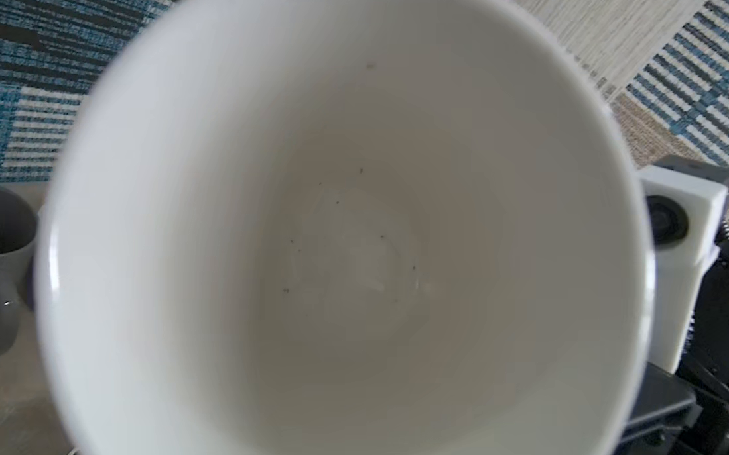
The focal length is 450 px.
What distance separates the spot at pixel [58, 3] from the camera, in millimeters? Digits only.
Answer: 460
What distance separates the spot at pixel [57, 7] from the camera, in millimeters? Digits only.
Answer: 462
What distance separates the spot at pixel [64, 101] from the camera, in millimeters? Digits only.
Answer: 529
What distance separates the spot at pixel [671, 250] from the camera, in millimeters? Digits only.
Answer: 184
